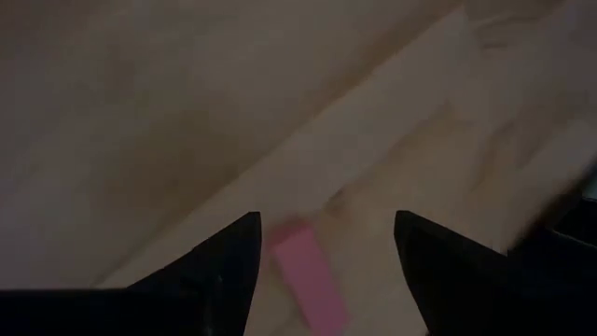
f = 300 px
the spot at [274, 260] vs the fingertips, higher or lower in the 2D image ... lower
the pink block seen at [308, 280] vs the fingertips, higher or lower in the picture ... lower
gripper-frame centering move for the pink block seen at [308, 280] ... 0.5 cm left / 8.3 cm down
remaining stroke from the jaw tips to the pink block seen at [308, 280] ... 6.8 cm
